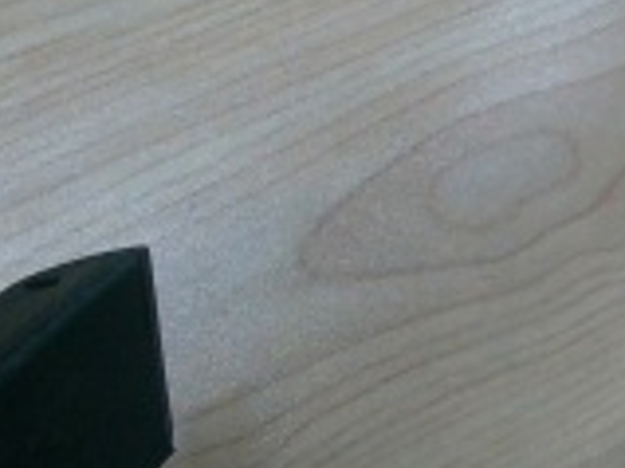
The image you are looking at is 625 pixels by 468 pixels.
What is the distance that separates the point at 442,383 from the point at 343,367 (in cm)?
1.3

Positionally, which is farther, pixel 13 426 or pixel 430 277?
pixel 430 277

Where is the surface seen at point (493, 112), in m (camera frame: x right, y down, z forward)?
(0.027, -0.018, 0.127)

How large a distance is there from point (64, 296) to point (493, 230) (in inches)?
2.41

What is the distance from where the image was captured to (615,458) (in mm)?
105

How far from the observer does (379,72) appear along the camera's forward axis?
130 mm

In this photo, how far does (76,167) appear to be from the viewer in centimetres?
12.6

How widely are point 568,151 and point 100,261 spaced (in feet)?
0.230

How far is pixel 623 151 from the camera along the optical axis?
4.87 inches

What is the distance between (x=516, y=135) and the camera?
4.93 inches

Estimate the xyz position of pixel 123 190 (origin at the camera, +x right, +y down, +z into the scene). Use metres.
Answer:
(-0.024, -0.006, 0.124)

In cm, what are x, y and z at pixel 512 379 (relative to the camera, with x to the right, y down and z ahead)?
(2.7, 1.9, 11.1)

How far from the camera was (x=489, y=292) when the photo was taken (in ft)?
0.379

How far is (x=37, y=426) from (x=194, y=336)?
4.3 cm

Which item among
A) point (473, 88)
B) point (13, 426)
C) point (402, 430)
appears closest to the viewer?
point (13, 426)

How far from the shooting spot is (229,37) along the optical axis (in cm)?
13.3

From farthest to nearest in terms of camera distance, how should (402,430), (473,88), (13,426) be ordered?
(473,88)
(402,430)
(13,426)

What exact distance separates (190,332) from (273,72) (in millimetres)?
41

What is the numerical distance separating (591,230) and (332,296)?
1.51 inches

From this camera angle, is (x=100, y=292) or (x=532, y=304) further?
(x=532, y=304)

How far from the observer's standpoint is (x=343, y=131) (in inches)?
4.97

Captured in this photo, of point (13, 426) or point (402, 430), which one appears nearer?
point (13, 426)

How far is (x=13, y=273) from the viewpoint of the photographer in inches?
4.71
